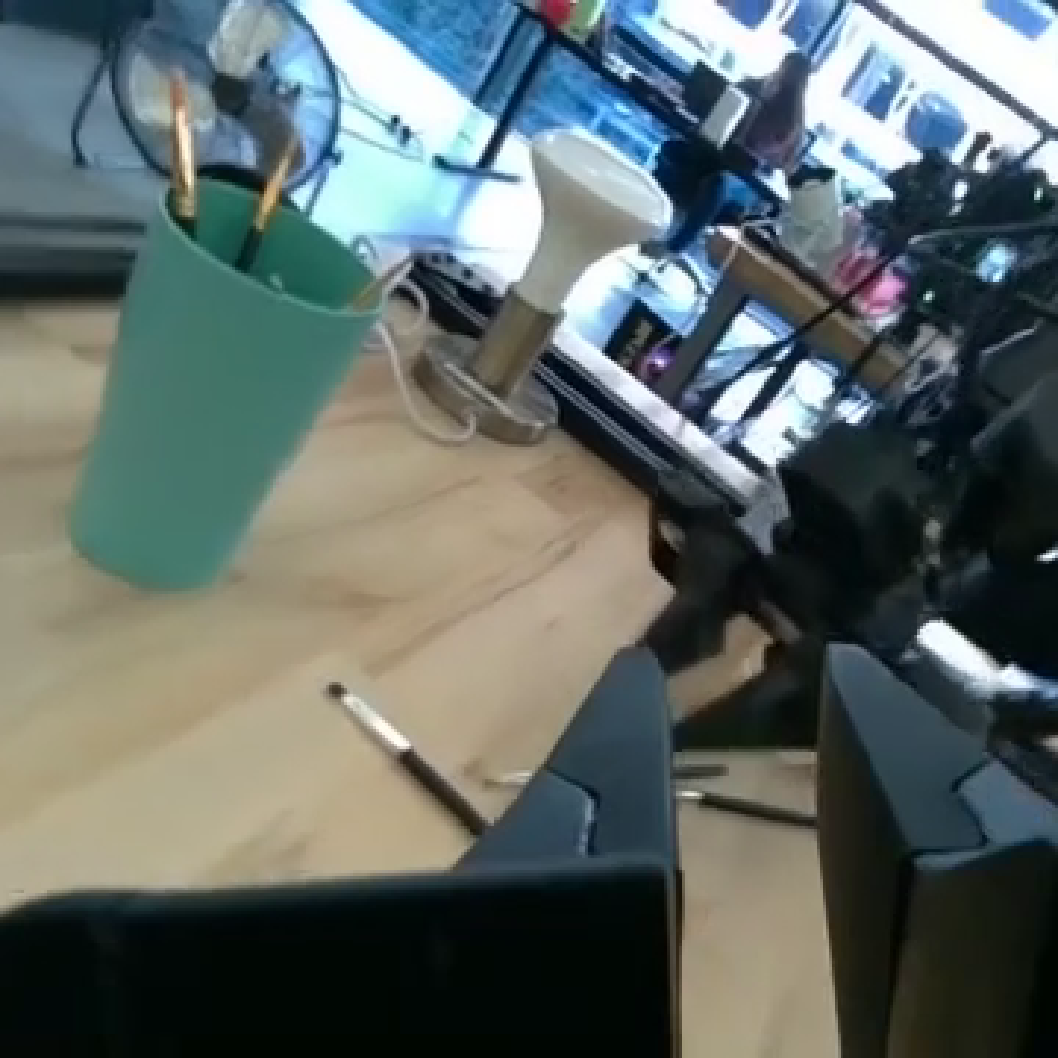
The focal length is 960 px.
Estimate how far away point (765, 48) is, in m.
3.651
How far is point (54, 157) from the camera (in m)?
2.367
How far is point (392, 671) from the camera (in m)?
0.385
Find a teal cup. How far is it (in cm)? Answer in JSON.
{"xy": [239, 342], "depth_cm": 29.3}
